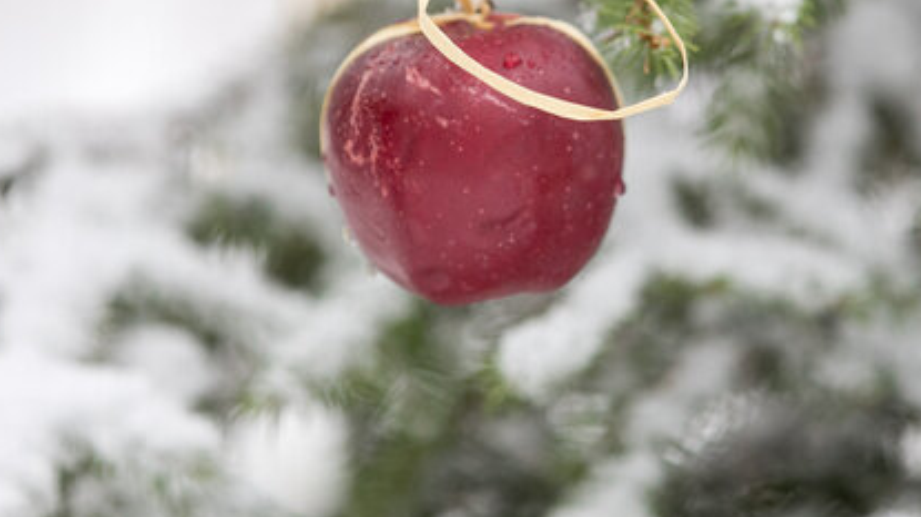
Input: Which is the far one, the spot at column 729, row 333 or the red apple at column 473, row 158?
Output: the spot at column 729, row 333
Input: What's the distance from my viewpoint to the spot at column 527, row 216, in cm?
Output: about 39.5 cm
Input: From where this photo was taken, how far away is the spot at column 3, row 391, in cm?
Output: about 50.5 cm
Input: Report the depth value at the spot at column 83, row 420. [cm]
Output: about 50.4 cm
